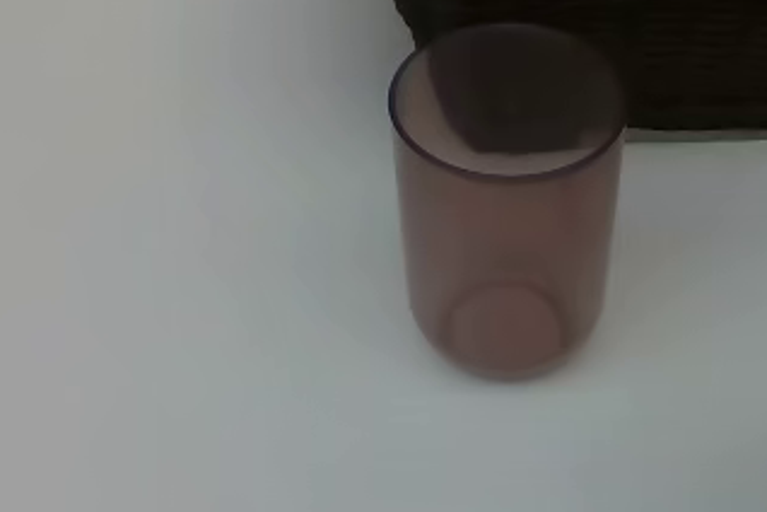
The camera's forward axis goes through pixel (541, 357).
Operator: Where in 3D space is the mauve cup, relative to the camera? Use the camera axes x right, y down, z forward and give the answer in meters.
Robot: (-0.009, -0.042, 0.404)
